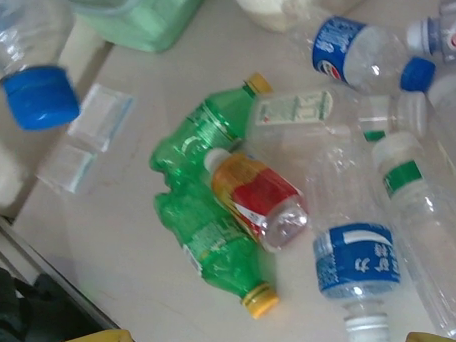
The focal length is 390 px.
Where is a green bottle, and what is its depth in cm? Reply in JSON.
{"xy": [223, 255], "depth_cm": 36.1}
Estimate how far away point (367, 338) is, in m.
0.281
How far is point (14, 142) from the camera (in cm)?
67.2
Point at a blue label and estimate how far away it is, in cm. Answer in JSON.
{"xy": [337, 34], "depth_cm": 37.2}
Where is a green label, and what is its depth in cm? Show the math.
Position in the image: (406, 174)
Endpoints: (385, 187), (417, 168)
Apparent span = √((417 − 385)² + (187 − 168)²) = 37 px
Real span ≈ 2.8 cm
Depth = focal length × real span / apparent span = 390 × 2.8 / 37 = 29.5 cm
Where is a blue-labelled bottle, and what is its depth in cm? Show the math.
Position in the image: (357, 265)
Endpoints: (315, 253), (392, 241)
Apparent span = √((392 − 315)² + (253 − 241)²) = 78 px
Real span ≈ 5.9 cm
Depth = focal length × real span / apparent span = 390 × 5.9 / 78 = 29.5 cm
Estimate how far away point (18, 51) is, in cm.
17.2
